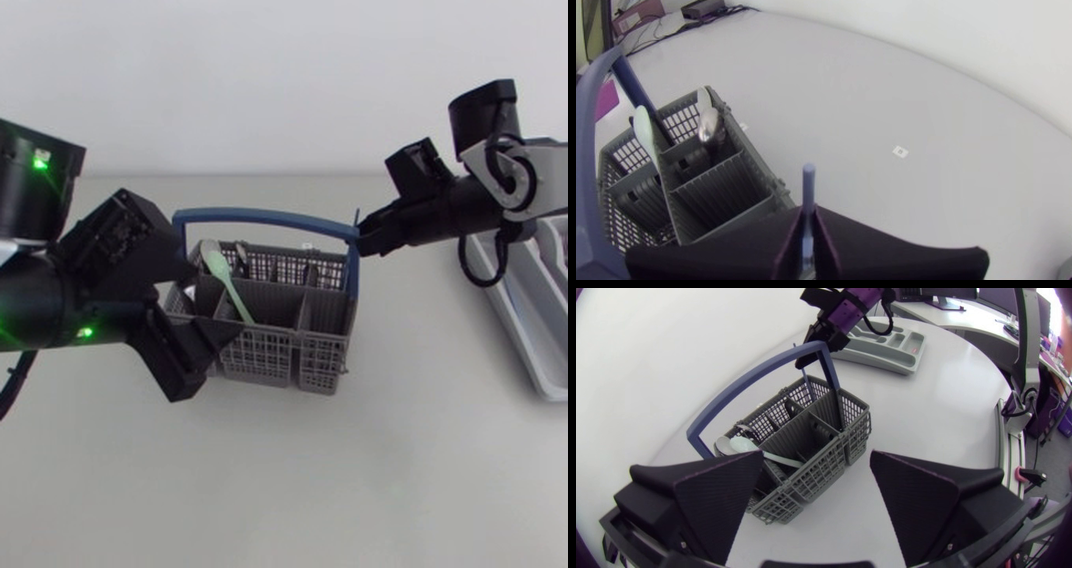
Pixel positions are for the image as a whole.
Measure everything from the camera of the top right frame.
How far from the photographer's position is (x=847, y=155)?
0.322m

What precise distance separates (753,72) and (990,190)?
46.4 cm

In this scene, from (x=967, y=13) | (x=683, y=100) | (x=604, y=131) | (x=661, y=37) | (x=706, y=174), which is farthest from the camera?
(x=661, y=37)

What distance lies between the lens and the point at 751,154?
177mm

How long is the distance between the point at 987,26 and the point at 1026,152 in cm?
23.8

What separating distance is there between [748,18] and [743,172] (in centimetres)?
73.8

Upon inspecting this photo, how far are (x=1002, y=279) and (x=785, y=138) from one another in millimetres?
331

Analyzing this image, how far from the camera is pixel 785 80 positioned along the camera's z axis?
17.82 inches

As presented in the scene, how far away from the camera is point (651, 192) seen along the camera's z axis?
19.7 centimetres

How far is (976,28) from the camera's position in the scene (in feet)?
1.245

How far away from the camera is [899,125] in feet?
1.156

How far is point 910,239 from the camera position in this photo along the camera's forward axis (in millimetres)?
238

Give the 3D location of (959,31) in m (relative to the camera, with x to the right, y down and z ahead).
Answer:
(0.267, -0.213, 0.411)

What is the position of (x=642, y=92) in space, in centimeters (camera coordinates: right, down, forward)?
(-17.4, -4.7, 19.4)

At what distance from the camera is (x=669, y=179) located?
17.7 centimetres

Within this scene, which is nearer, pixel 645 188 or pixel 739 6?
pixel 645 188

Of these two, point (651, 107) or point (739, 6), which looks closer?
point (651, 107)
